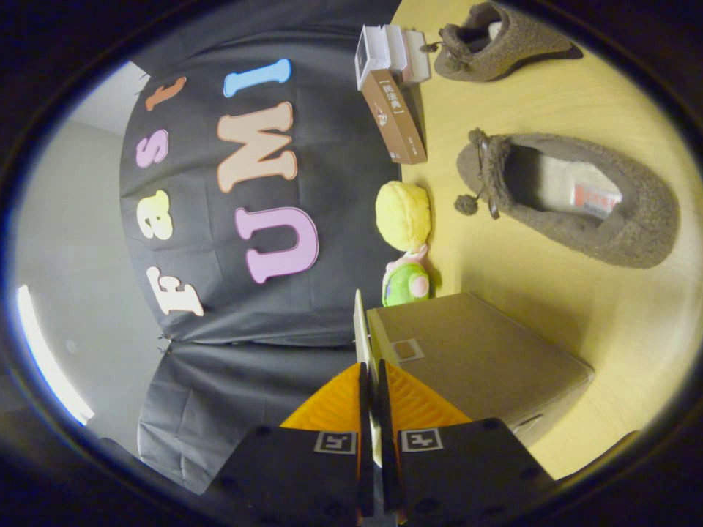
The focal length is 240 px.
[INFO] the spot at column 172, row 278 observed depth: 1006mm
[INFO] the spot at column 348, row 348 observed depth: 999mm
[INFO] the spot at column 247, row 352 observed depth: 1018mm
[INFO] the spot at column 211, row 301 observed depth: 1055mm
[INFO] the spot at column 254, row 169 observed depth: 796mm
